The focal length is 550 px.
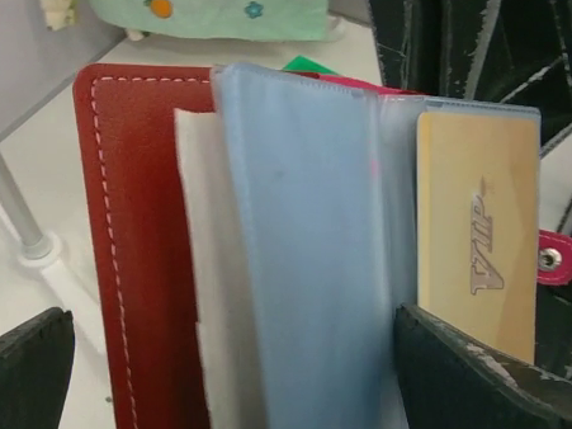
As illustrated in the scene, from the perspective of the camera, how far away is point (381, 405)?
0.435ft

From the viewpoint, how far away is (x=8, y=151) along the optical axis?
2.467 feet

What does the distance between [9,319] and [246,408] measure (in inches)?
22.96

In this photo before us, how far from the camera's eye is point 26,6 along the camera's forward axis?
745 millimetres

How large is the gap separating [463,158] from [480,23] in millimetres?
49

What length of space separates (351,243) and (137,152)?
0.165 feet

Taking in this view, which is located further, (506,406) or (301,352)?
(301,352)

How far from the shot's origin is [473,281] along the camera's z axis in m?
0.151

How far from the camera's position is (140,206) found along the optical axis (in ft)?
0.364

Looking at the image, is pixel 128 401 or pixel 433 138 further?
pixel 433 138

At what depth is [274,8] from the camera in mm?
763

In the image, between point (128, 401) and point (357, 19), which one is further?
point (357, 19)

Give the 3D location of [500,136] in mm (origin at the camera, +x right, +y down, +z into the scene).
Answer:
(60, -22, 160)

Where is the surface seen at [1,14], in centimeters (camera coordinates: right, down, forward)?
(-38.2, -26.8, 71.7)

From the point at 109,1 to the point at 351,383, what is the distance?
79.5 cm

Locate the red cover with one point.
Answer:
[130,321]

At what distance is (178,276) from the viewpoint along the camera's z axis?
114 millimetres

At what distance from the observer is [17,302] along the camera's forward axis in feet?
1.982
